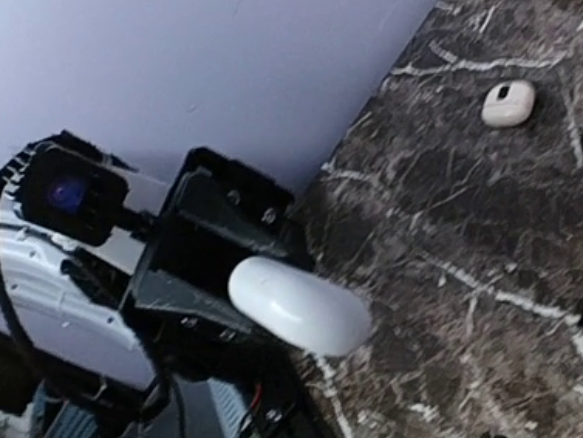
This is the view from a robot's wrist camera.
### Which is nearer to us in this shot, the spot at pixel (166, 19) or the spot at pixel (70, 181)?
the spot at pixel (70, 181)

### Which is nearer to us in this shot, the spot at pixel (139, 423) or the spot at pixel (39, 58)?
the spot at pixel (39, 58)

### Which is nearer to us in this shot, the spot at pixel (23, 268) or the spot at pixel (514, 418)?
the spot at pixel (514, 418)

